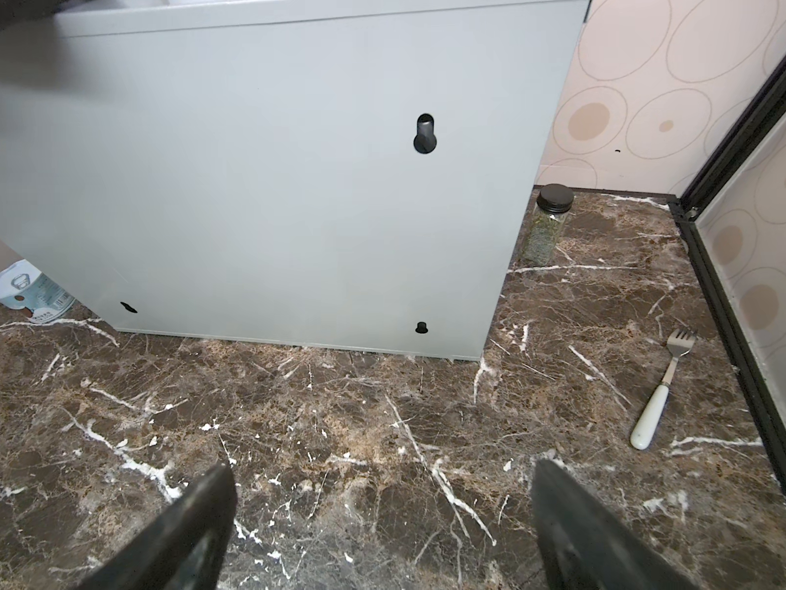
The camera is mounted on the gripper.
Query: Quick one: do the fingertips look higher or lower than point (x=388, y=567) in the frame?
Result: Higher.
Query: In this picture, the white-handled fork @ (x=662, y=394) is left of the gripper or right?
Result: Right.
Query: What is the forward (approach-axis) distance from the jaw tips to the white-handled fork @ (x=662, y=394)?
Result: 21.5 cm.
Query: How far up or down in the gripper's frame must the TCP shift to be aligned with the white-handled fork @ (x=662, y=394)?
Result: Down by 17.3 cm.
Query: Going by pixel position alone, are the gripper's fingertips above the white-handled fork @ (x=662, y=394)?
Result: No.
